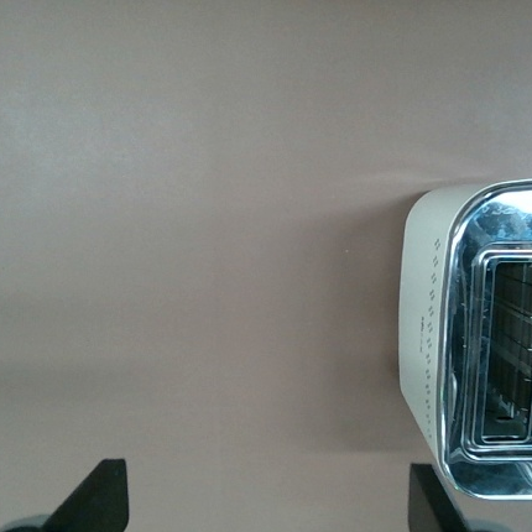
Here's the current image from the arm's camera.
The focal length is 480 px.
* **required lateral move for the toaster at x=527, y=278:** right
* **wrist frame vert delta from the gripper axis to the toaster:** up 5 centimetres
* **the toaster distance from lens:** 36 centimetres
